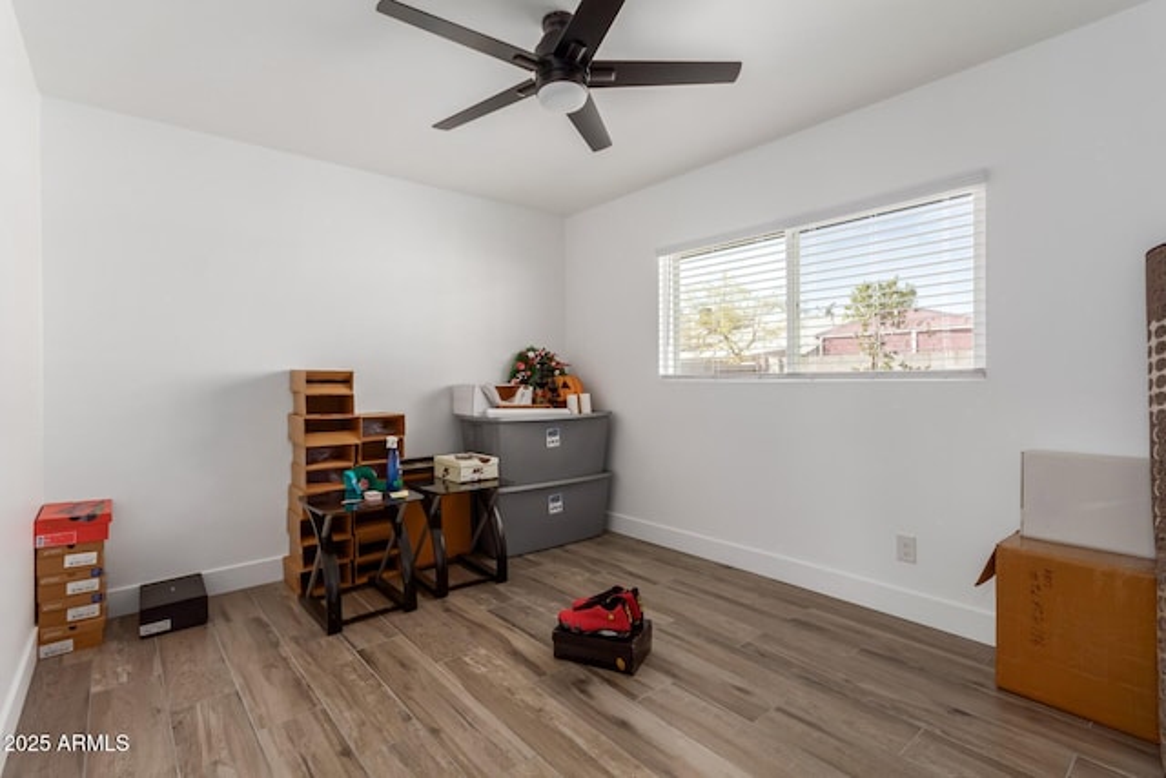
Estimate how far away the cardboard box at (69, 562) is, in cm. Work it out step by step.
Endpoints: (34, 566), (104, 557)
Actual span ≈ 29.2 cm
Apparent span = √((104 − 34)² + (566 − 557)²) = 71 px
Focal length ≈ 580 px
Depth = focal length × actual span / apparent span = 580 × 29.2 / 71 = 238.5 cm
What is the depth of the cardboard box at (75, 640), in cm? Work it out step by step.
Endpoints: (37, 644), (104, 632)
Actual span ≈ 28.3 cm
Apparent span = √((104 − 37)² + (644 − 632)²) = 68 px
Depth = focal length × actual span / apparent span = 580 × 28.3 / 68 = 241.4 cm
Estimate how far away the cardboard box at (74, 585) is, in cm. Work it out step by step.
Endpoints: (35, 593), (104, 578)
Actual span ≈ 29.0 cm
Apparent span = √((104 − 35)² + (593 − 578)²) = 71 px
Depth = focal length × actual span / apparent span = 580 × 29.0 / 71 = 236.9 cm
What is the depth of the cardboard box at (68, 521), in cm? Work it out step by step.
Endpoints: (33, 526), (112, 520)
Actual span ≈ 33.4 cm
Apparent span = √((112 − 33)² + (526 − 520)²) = 79 px
Depth = focal length × actual span / apparent span = 580 × 33.4 / 79 = 245.2 cm
